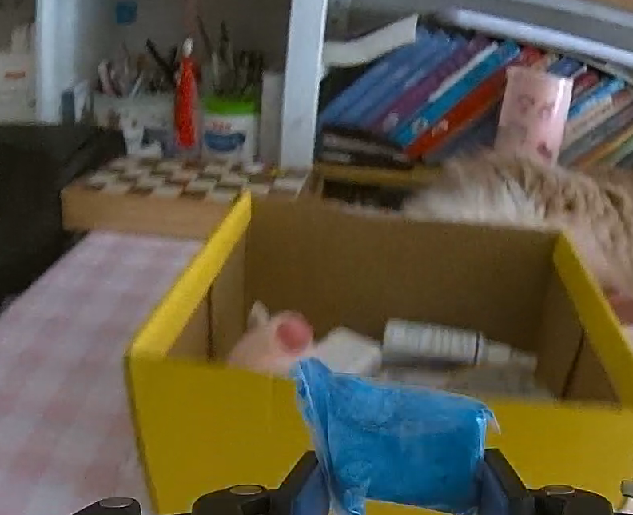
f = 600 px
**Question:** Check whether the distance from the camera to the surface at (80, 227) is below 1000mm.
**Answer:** yes

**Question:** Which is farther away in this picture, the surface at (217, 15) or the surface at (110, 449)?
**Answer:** the surface at (217, 15)

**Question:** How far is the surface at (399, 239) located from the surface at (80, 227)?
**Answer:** 394mm

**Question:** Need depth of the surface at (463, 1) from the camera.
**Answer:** 825mm

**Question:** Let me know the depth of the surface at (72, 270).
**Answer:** 558mm

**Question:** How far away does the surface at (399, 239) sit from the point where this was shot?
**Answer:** 425mm

